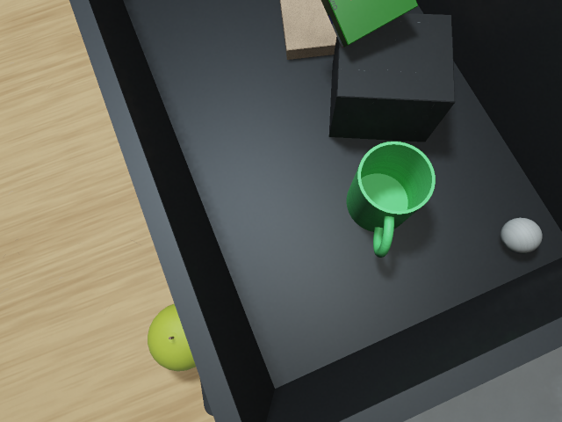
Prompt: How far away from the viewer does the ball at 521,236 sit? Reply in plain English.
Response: It's about 16.6 inches away.

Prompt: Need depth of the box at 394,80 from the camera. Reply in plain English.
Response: About 16.0 inches.

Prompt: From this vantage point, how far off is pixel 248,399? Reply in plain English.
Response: Pixel 248,399 sits about 10.4 inches away.

